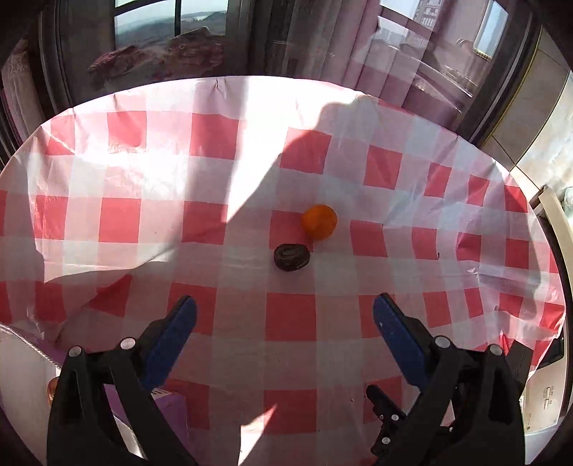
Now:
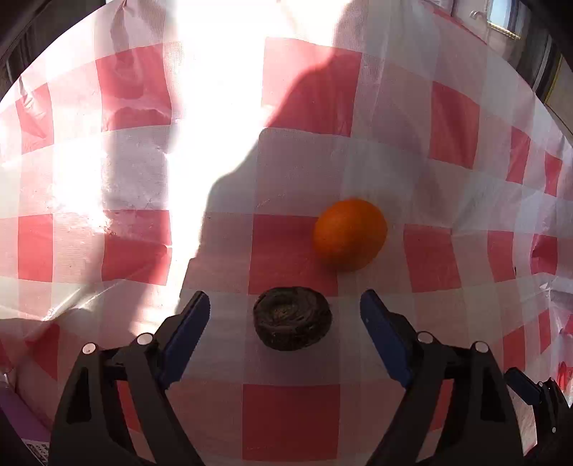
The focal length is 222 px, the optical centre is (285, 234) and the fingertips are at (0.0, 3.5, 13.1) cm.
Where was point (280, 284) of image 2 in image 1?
[285, 243]
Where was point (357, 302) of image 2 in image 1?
[322, 255]
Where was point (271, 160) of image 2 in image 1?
[283, 183]
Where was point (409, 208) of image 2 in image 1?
[353, 211]
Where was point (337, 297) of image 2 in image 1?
[313, 252]
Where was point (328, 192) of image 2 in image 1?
[310, 201]
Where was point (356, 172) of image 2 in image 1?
[324, 191]
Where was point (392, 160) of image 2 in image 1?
[342, 186]
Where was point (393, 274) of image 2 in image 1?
[342, 244]
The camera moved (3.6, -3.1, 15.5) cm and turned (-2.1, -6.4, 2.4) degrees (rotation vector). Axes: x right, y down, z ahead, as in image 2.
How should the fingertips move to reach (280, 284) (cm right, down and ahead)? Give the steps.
Same point in image 1: (285, 243)
Lens distortion: small
Corrected for the turn = (285, 243) rotated by (2.1, 6.4, -2.4) degrees = (310, 234)
Disparity in y = 234 − 284 = -50 px
Pixels from centre = 234 − 234 = 0 px
Depth = (focal length × move down − pixels from centre × move ahead) / disparity = (222 × (-3.1) − 0 × 15.5) / (-50) = (-688.2 − 0) / (-50) = -688.2 / (-50) = 13.8 cm
Right of the camera = (x − centre x) × depth / focal length = (280 − 285) × 13.8 / 222 = -0.3 cm
Down from the camera = (y − centre y) × depth / focal length = (284 − 234) × 13.8 / 222 = 3.1 cm
From the fingertips = (right, down, depth) − fingertips = (-0.3, 3.1, 13.8) − (0.0, 3.5, 13.1) = (-0.3, -0.4, 0.7) cm
Between the fingers? maybe
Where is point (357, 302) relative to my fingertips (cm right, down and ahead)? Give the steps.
Same point in image 1: (322, 255)
Lens distortion: small
Corrected for the turn = (322, 255) rotated by (2.1, 6.4, -2.4) degrees = (349, 245)
Disparity in y = 245 − 302 = -57 px
Pixels from centre = 245 − 234 = 11 px
Depth = (focal length × move down − pixels from centre × move ahead) / disparity = (222 × (-3.1) − 11 × 15.5) / (-57) = (-688.2 − 170.5) / (-57) = -858.7 / (-57) = 15.1 cm
Right of the camera ≈ 5.3 cm
Down from the camera ≈ 4.9 cm
From the fingertips = (right, down, depth) − fingertips = (5.3, 4.9, 15.1) − (0.0, 3.5, 13.1) = (5.3, 1.4, 2.0) cm
Between the fingers? no
